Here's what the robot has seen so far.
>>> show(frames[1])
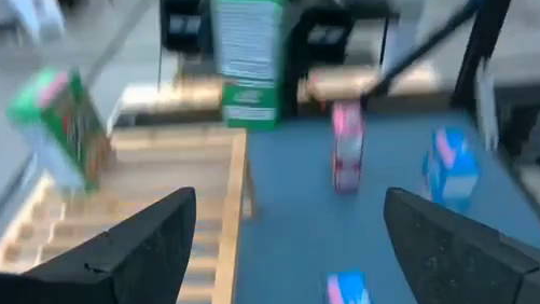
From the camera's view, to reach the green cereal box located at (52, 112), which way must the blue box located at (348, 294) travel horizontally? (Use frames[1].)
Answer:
left
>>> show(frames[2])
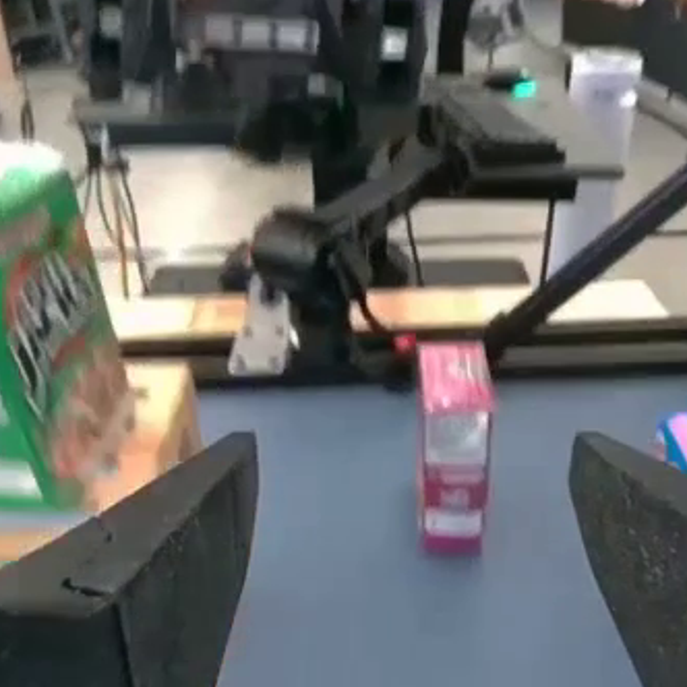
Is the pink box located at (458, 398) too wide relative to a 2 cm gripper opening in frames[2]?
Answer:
yes
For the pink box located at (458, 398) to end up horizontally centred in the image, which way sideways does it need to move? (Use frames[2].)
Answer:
left
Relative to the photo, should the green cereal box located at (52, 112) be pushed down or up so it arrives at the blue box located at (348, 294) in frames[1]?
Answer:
down
